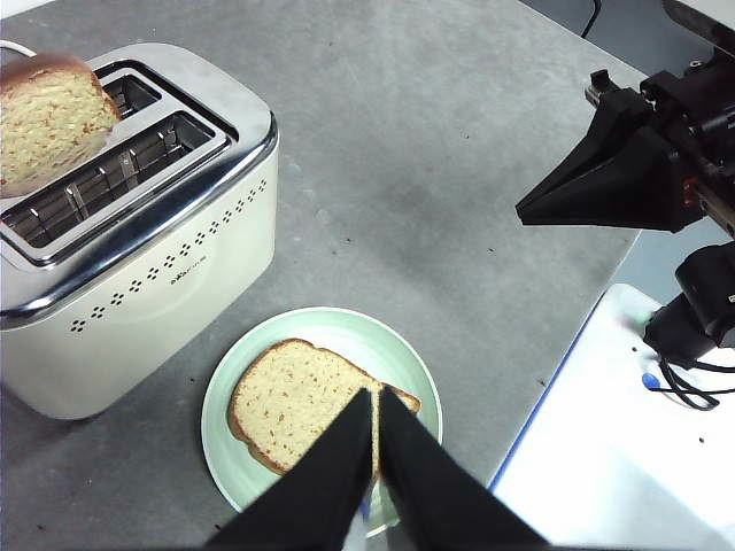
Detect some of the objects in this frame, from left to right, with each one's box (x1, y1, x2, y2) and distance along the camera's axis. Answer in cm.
bread slice: [0, 53, 119, 197]; 33.8 cm
silver toaster: [0, 44, 278, 419]; 30.8 cm
light green plate: [201, 308, 442, 536]; 51.2 cm
bread slice: [227, 339, 420, 476]; 45.0 cm

